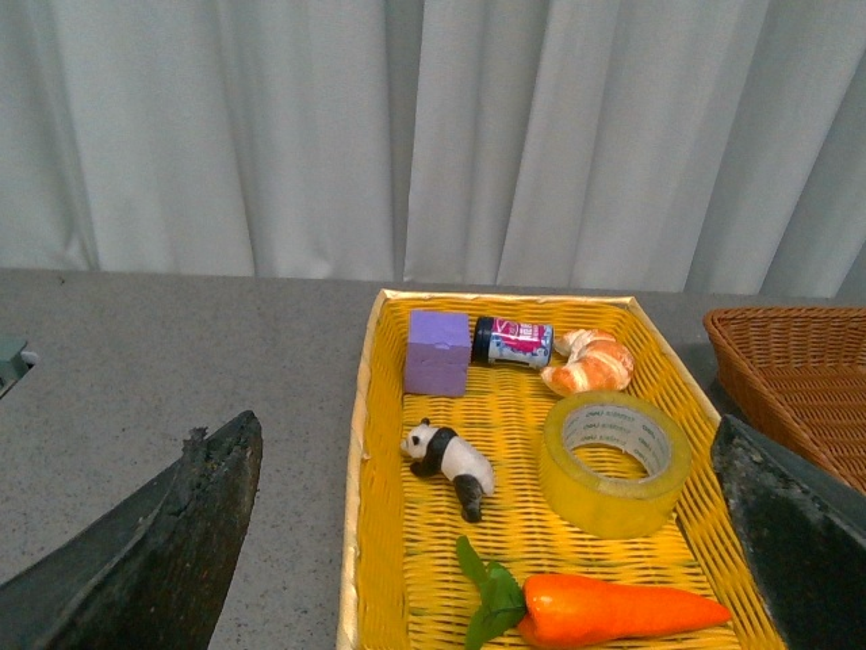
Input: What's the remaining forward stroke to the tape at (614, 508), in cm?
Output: 18.8 centimeters.
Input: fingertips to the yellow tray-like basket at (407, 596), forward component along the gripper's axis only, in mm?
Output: 137 millimeters more.
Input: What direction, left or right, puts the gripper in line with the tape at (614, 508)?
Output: Right for the tape at (614, 508).
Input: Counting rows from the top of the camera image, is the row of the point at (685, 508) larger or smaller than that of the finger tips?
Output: The row number is larger for the point at (685, 508).
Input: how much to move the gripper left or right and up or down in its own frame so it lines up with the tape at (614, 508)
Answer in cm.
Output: Shift 11.9 centimeters right and 23.1 centimeters down.
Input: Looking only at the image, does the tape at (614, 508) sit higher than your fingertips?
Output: No.
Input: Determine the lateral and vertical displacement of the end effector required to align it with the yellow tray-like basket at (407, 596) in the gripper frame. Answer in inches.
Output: Shift 1.0 inches left and 10.0 inches down.
